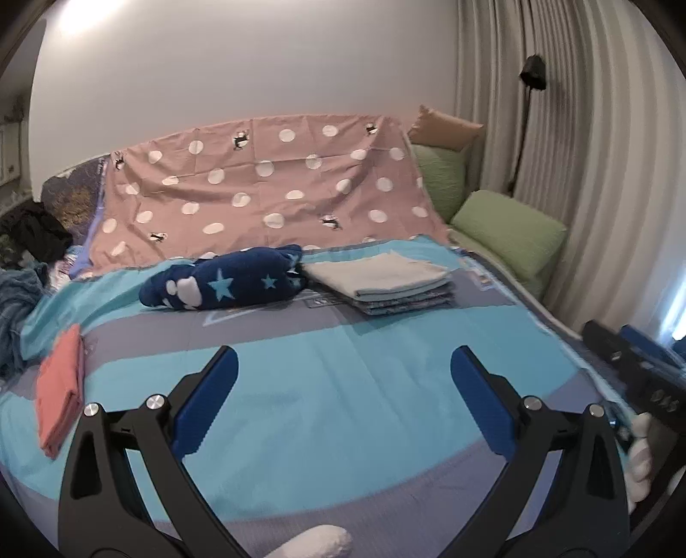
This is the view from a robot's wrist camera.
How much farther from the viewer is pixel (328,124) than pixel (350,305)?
610 mm.
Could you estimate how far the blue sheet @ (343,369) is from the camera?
328 mm.
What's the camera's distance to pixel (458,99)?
1280 mm.
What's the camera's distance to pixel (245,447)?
216 mm.
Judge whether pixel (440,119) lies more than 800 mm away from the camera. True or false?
True.
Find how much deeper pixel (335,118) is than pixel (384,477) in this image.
892 mm.
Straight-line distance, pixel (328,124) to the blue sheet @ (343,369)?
1098 mm.
